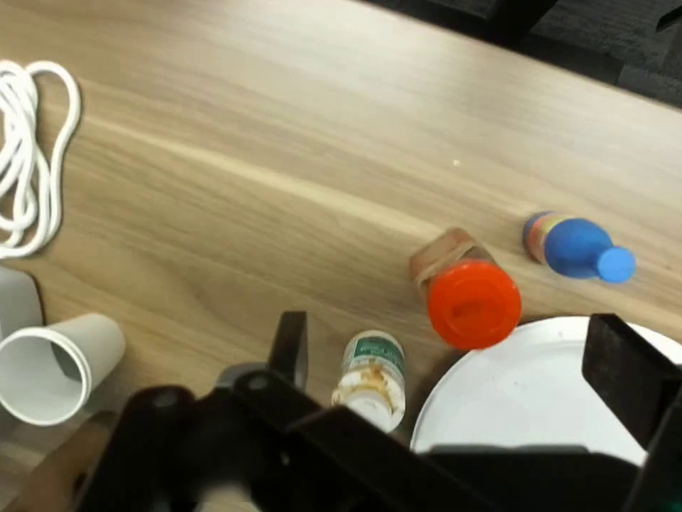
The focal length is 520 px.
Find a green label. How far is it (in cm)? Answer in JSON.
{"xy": [377, 347], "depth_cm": 32.7}
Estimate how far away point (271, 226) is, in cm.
35.7
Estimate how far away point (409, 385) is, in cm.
36.9
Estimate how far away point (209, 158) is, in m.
0.352
